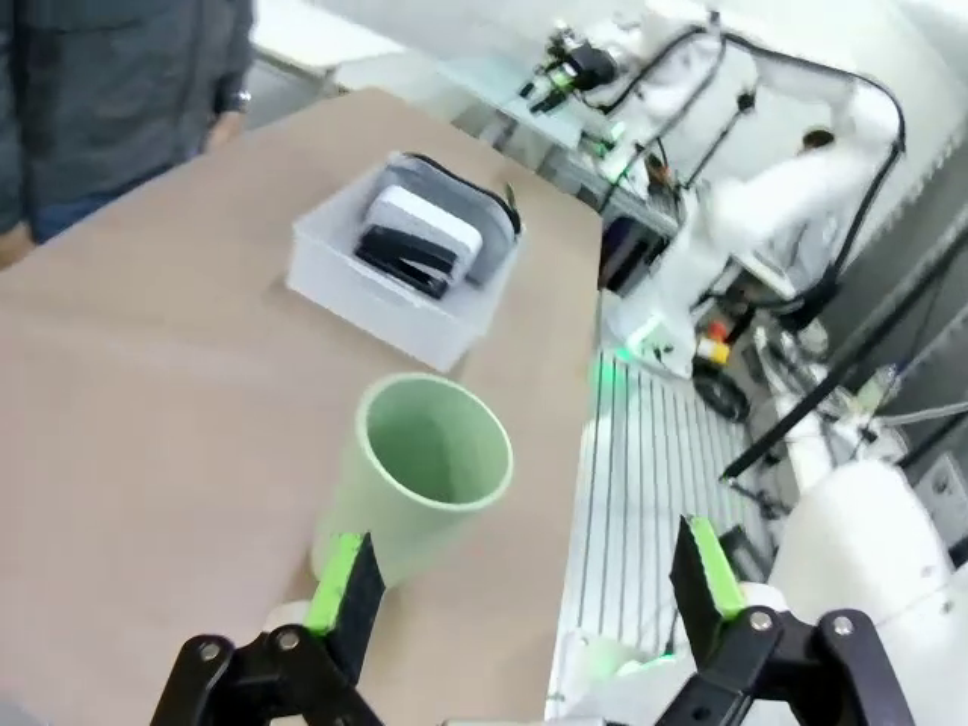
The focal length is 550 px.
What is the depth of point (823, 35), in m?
2.559
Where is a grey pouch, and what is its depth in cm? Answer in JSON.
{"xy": [475, 204], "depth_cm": 65.5}
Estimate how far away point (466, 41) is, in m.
3.168
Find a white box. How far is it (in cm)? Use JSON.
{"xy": [434, 331], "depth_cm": 52.8}
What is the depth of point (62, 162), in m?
0.516
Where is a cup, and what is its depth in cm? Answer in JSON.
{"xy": [428, 460], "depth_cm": 34.1}
